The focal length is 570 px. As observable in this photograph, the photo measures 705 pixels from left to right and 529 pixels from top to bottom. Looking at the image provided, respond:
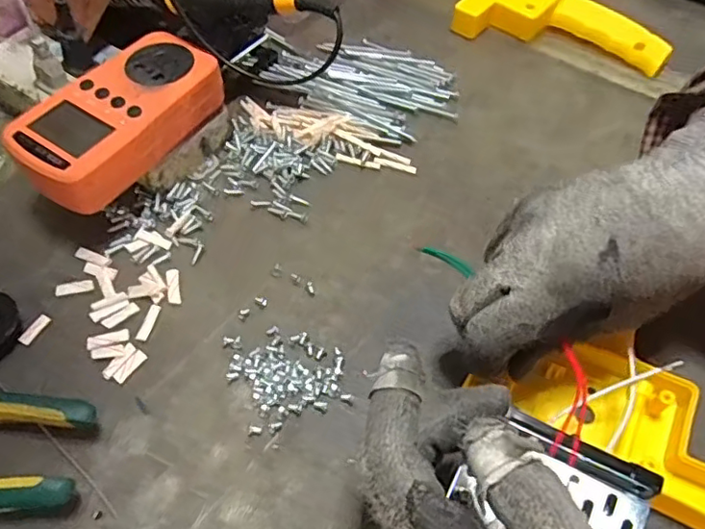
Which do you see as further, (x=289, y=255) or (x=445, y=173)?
(x=445, y=173)

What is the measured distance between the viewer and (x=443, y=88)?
43.8cm

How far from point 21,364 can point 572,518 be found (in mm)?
276

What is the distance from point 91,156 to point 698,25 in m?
0.508

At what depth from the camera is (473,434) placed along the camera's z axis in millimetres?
202

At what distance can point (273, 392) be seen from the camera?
0.298 meters

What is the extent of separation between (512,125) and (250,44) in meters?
0.218

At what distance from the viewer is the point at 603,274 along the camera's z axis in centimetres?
23.0

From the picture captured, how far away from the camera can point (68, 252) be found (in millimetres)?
346

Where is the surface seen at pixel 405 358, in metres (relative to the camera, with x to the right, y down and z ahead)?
(0.019, 0.034, 0.213)

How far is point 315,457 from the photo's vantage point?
0.285 m

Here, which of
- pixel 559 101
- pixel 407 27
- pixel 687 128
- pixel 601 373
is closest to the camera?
pixel 687 128

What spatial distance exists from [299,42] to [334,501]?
359mm

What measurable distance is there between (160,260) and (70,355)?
7.3cm

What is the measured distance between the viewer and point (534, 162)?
1.330 ft

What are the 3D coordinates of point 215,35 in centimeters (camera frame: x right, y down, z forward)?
(-11.5, -19.3, 47.5)

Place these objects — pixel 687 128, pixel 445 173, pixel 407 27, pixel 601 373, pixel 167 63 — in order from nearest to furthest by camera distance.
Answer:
pixel 687 128 → pixel 601 373 → pixel 167 63 → pixel 445 173 → pixel 407 27

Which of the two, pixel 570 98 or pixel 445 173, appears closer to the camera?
pixel 445 173

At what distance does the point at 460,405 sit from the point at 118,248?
0.229 metres

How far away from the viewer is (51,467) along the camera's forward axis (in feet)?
0.903

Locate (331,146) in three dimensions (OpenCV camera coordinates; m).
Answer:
(-0.015, -0.083, 0.399)

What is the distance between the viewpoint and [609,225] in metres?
0.237
